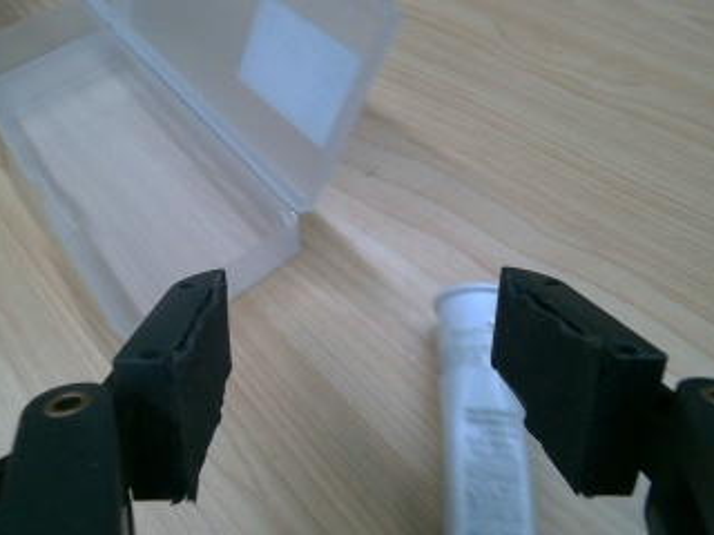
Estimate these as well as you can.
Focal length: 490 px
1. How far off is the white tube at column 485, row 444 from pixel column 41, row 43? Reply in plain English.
It's about 31.1 centimetres.
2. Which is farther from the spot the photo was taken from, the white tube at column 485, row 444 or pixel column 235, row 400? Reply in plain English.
The more distant is pixel column 235, row 400.
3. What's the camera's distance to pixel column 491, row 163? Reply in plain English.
20.6 centimetres from the camera.
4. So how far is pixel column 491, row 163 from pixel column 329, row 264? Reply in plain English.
They're about 8.2 centimetres apart.
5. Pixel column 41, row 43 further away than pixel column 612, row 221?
Yes.
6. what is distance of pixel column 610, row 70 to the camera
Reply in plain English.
23.4 centimetres.
